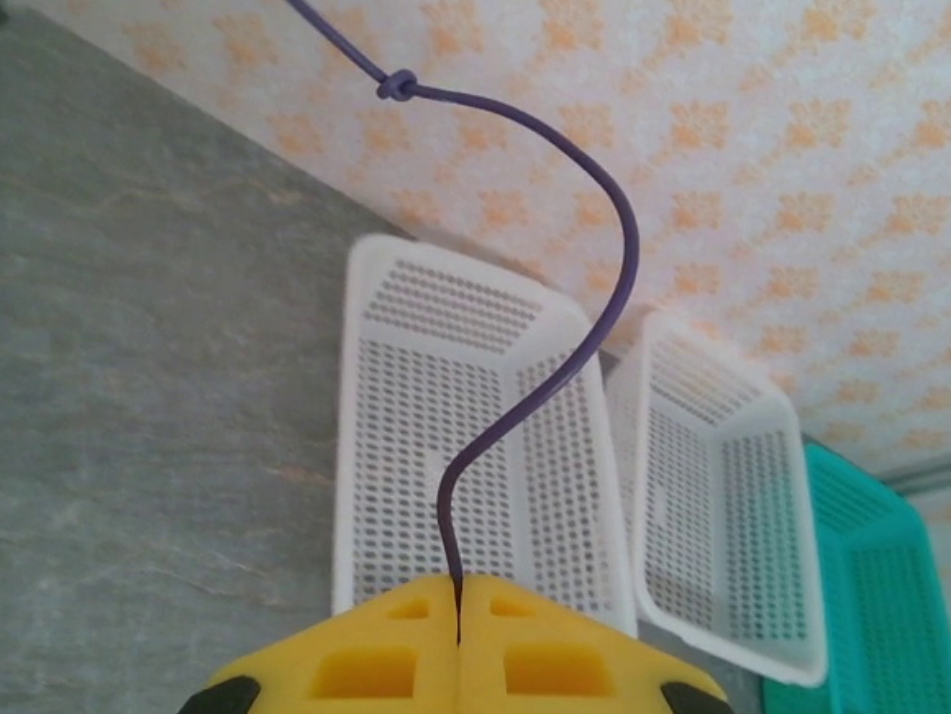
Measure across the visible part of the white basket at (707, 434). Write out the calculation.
Physical size ≈ 35.9 cm
Opposite edges: (691, 328), (740, 666)
Size in the image = √((740 − 691)² + (666 − 328)²) = 342 px
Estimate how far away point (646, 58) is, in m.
0.511
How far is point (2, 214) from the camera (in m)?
0.493
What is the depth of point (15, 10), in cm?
56.8
